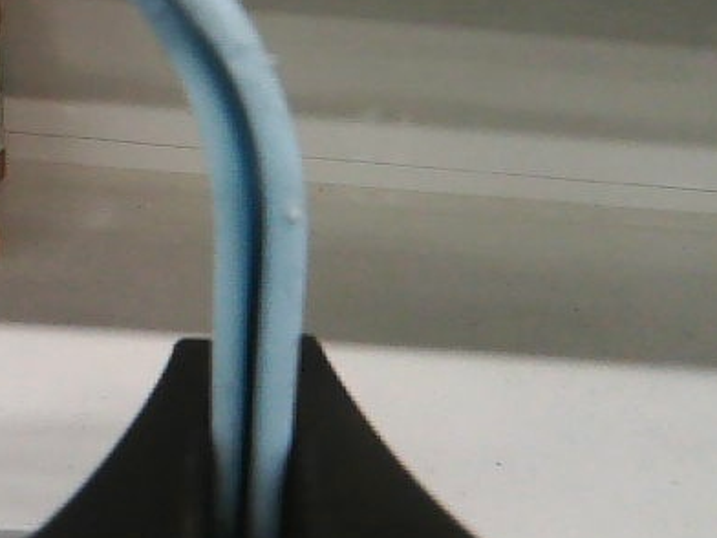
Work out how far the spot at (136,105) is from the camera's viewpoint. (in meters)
Approx. 0.590 meters
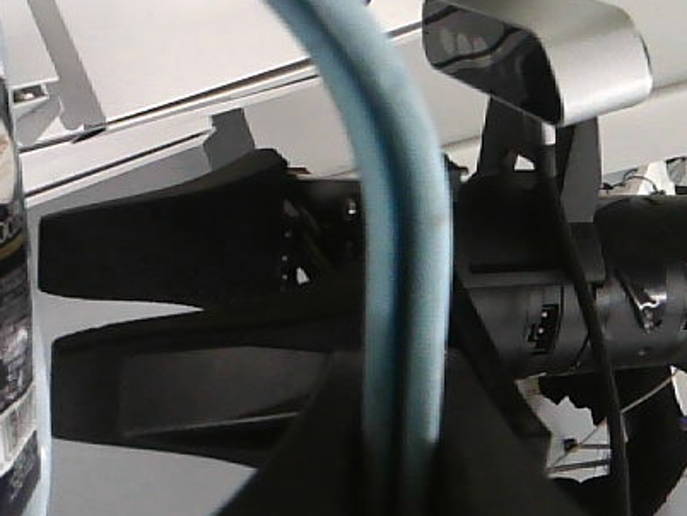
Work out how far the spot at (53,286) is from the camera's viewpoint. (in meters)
Approx. 0.255 meters
